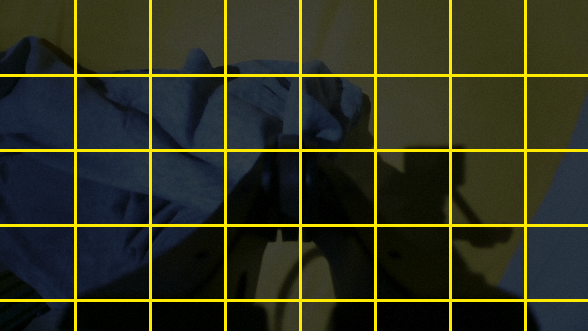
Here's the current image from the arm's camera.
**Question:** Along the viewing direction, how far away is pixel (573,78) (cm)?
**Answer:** 18.6 cm

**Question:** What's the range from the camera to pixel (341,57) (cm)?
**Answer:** 20.7 cm

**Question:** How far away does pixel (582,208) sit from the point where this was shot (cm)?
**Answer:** 19.9 cm

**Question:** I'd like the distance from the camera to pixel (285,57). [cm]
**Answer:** 21.2 cm

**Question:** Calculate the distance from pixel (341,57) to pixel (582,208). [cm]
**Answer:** 23.1 cm

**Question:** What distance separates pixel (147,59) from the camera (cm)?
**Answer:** 22.8 cm

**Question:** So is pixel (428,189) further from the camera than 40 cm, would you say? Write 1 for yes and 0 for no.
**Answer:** 0

